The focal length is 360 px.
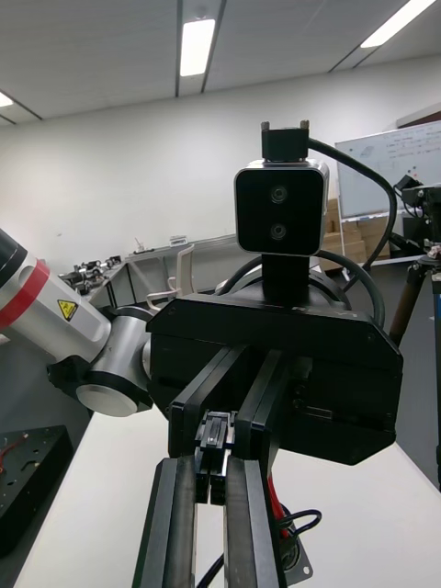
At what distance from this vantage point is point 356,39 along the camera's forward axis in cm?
386.3

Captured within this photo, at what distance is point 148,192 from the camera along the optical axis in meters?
4.82

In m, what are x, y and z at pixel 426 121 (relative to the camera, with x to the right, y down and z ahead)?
(2.542, -2.087, 4.297)

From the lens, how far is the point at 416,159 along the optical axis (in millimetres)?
3847

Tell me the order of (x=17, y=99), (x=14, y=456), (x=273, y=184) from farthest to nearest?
(x=17, y=99) > (x=14, y=456) > (x=273, y=184)

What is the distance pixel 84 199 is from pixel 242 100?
2.46m

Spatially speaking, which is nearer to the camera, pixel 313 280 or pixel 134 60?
pixel 313 280

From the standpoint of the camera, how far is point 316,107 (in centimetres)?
470.7

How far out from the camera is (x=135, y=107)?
15.282 ft

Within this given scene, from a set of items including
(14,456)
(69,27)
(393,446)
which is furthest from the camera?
(69,27)

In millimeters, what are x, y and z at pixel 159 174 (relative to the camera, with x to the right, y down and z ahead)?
(-743, -1606, 4786)

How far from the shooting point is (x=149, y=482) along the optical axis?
75.4cm

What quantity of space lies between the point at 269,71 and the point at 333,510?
4921 mm

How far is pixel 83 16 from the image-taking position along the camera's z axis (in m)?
2.81

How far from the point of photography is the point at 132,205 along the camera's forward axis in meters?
4.83

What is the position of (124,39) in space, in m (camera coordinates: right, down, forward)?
(-0.814, -2.293, 3.197)

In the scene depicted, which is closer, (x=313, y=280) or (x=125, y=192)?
(x=313, y=280)

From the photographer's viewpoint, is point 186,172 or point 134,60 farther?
point 186,172

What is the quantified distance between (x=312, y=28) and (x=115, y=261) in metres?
3.38

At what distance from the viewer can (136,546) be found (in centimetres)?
61.2

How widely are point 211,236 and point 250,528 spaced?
4916mm

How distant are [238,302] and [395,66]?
229.96 inches

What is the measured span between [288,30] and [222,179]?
5.886 feet
